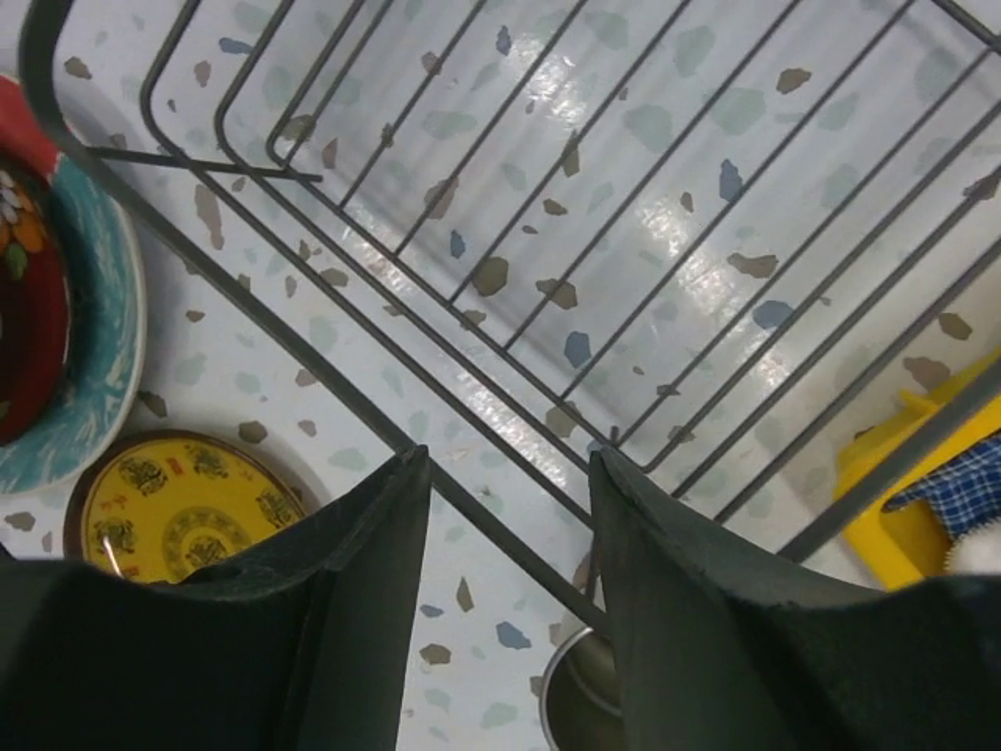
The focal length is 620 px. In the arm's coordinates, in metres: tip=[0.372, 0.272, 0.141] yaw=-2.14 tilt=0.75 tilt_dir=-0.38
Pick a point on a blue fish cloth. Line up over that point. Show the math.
Blue fish cloth: at (961, 492)
Going straight down, the gripper lands at: (561, 384)
Gap right in the picture ≈ 0.148 m
Gap up in the picture ≈ -0.030 m
Picture right, in the arm's axes = (cos(yaw), sin(yaw)) = (cos(-2.14), sin(-2.14)) = (-0.539, -0.842)
Picture up, in the arm's axes = (-sin(yaw), cos(yaw)) = (0.842, -0.539)
Move = gap right · picture right + gap up · picture up = 0.148 · (-0.539, -0.842) + (-0.030) · (0.842, -0.539) = (-0.105, -0.108) m
Goal = tip + move = (0.372, 0.272) + (-0.105, -0.108) = (0.267, 0.164) m
Length of the move = √((-0.105)² + (-0.108)²) = 0.151 m
Lined up already (within 0.02 m)? 0.151 ≥ 0.02, so no
